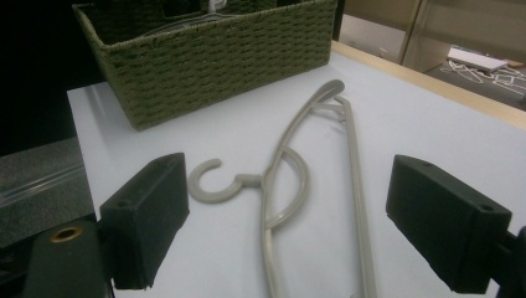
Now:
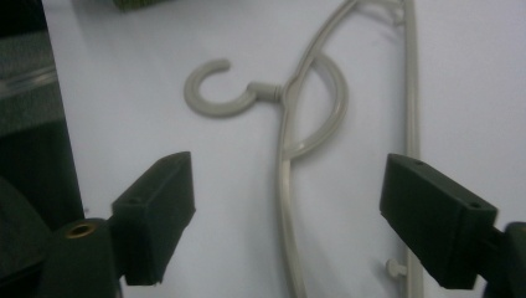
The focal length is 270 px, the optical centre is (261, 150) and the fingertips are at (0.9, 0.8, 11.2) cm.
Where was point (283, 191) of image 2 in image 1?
[267, 252]
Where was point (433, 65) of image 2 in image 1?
[370, 147]
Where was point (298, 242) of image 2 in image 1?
[282, 291]
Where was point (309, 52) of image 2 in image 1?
[279, 147]
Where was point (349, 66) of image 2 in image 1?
[309, 154]
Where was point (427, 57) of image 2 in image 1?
[365, 142]
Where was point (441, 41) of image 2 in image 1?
[374, 130]
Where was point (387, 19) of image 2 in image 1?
[335, 117]
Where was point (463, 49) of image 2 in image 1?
[390, 134]
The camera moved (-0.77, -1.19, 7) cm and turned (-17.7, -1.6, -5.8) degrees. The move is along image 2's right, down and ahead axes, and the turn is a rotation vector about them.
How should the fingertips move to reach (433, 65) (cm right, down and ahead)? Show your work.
In image 1: (370, 147)
Lens distortion: small
Without the rotation = (370, 147) rotated by (17.7, 1.6, 5.8) degrees = (388, 73)
Parallax in x = 388 − 433 = -45 px
Pixels from centre = 388 − 261 = 127 px
Depth = (focal length × move right − pixels from centre × move ahead) ÷ parallax = (270 × (-0.77) − 127 × 7) ÷ (-45) = (-207.9 − 889) ÷ (-45) = -1096.9 ÷ (-45) = 24.4 cm
Right of the camera ≈ 15.7 cm
Down from the camera ≈ -7.7 cm
From the fingertips = (right, down, depth) − fingertips = (15.7, -7.7, 24.4) − (0.9, 0.8, 11.2) = (14.8, -8.5, 13.2) cm
Between the fingers? no
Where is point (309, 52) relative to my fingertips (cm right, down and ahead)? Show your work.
In image 1: (279, 147)
Lens distortion: small
Without the rotation = (279, 147) rotated by (17.7, 1.6, 5.8) degrees = (292, 63)
Parallax in x = 292 − 309 = -17 px
Pixels from centre = 292 − 261 = 31 px
Depth = (focal length × move right − pixels from centre × move ahead) ÷ parallax = (270 × (-0.77) − 31 × 7) ÷ (-17) = (-207.9 − 217) ÷ (-17) = -424.9 ÷ (-17) = 25.0 cm
Right of the camera = (x − centre x) × depth ÷ focal length = (309 − 261) × 25.0 ÷ 270 = 4.4 cm
Down from the camera = (y − centre y) × depth ÷ focal length = (52 − 150) × 25.0 ÷ 270 = -9.1 cm
From the fingertips = (right, down, depth) − fingertips = (4.4, -9.1, 25.0) − (0.9, 0.8, 11.2) = (3.5, -9.9, 13.8) cm
Between the fingers? no
